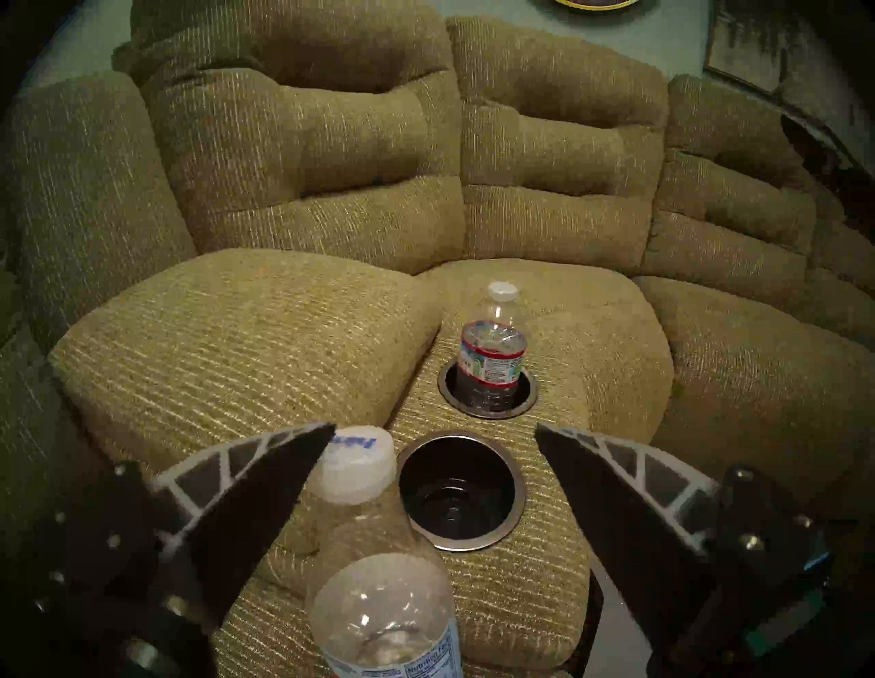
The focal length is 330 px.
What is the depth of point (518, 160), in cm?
85.3
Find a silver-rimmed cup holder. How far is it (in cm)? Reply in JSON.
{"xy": [460, 481], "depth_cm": 30.1}
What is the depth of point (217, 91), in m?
0.41
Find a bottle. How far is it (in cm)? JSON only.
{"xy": [493, 337], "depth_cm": 31.2}
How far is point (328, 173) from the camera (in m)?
0.60
